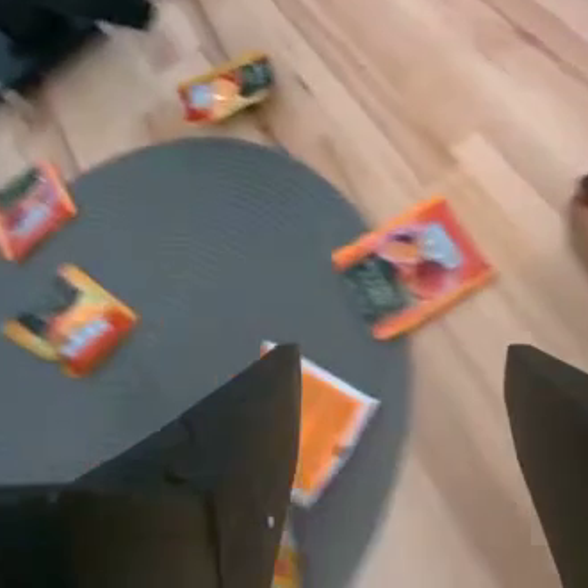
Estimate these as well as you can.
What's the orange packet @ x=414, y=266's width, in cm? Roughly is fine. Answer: 8 cm.
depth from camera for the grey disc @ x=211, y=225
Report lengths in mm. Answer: 399 mm.
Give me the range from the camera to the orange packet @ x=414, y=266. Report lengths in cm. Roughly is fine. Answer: 34 cm.
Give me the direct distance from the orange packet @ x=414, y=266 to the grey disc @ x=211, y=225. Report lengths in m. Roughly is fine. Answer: 0.15 m.
